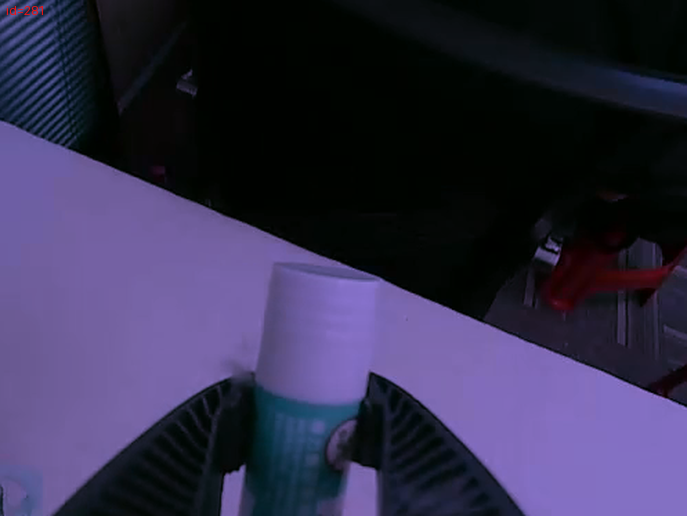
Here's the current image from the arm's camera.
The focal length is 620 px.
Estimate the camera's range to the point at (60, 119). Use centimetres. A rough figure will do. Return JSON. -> {"result_cm": 115}
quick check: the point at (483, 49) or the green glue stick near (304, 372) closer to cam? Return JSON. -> {"result": "green glue stick near (304, 372)"}
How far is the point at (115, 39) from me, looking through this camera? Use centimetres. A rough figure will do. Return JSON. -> {"result_cm": 113}
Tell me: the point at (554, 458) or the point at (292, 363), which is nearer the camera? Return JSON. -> {"result": "point at (292, 363)"}
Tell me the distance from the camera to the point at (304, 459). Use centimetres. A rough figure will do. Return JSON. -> {"result_cm": 12}
